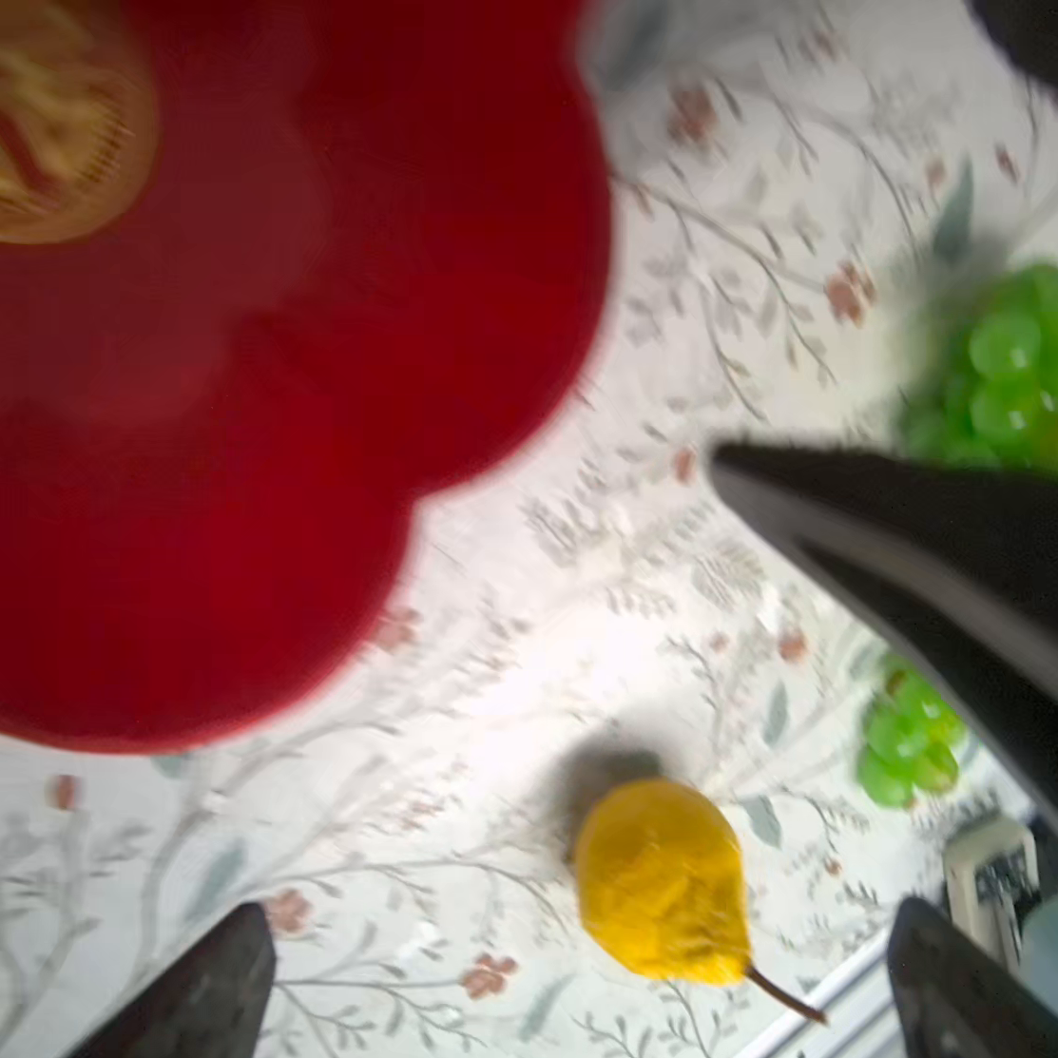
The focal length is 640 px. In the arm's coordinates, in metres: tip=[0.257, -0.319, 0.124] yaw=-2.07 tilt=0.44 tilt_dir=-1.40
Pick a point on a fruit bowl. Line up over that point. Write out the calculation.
Fruit bowl: at (135, 287)
Going straight down, the gripper lands at: (445, 679)
Offset right in the image ≈ -0.067 m
Offset up in the image ≈ 0.100 m
Image right, in the arm's axes = (cos(yaw), sin(yaw)) = (cos(-2.07), sin(-2.07)) = (-0.479, -0.878)
Image up, in the arm's axes = (-sin(yaw), cos(yaw)) = (0.878, -0.479)
Move = offset right * image right + offset up * image up = -0.067 * (-0.479, -0.878) + 0.100 * (0.878, -0.479) = (0.120, 0.011) m
Goal = tip + move = (0.257, -0.319) + (0.120, 0.011) = (0.377, -0.308) m
Length of the move = sqrt(0.120^2 + 0.011^2) = 0.121 m
Lined up before moving (within 0.02 m)? 0.121 >= 0.02, so no
